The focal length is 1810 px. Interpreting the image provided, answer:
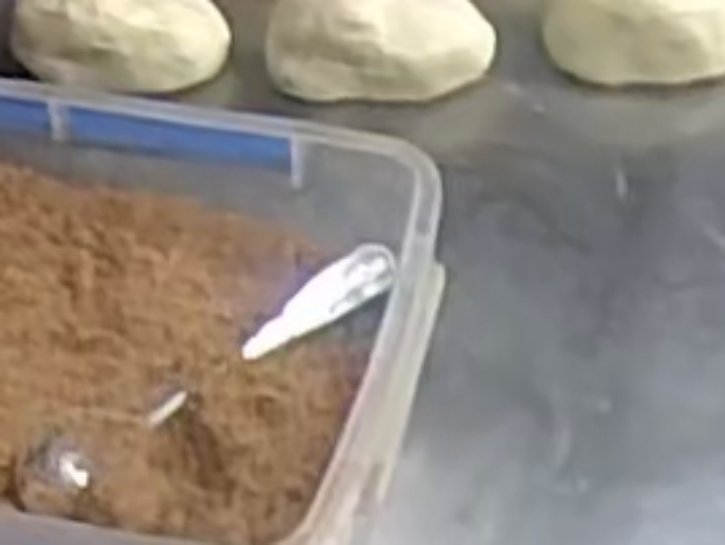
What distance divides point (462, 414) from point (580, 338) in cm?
6.2

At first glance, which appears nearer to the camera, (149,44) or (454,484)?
(454,484)

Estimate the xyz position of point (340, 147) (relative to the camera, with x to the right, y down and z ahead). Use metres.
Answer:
(-0.008, -0.045, 0.648)

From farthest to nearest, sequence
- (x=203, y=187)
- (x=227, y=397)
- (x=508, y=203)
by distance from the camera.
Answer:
(x=508, y=203), (x=203, y=187), (x=227, y=397)

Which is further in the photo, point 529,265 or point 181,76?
point 181,76

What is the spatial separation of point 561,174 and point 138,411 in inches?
9.58

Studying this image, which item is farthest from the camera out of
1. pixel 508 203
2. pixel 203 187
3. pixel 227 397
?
pixel 508 203

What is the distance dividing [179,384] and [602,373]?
0.166 metres

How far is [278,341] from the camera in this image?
25.36 inches

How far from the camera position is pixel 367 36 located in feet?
2.604

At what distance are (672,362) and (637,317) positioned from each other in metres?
0.028

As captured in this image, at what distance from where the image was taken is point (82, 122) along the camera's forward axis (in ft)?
2.248

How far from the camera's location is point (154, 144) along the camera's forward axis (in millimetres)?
678

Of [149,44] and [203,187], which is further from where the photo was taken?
[149,44]

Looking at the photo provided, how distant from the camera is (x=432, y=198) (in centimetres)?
62.3

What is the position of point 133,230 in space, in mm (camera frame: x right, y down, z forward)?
(-86, -16, 678)

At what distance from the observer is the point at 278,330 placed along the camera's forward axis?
2.120ft

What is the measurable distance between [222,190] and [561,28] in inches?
8.84

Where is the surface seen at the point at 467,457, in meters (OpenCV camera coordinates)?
(0.038, 0.067, 0.663)

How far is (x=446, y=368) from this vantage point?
2.273 feet

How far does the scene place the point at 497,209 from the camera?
2.529ft

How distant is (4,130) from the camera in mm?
704
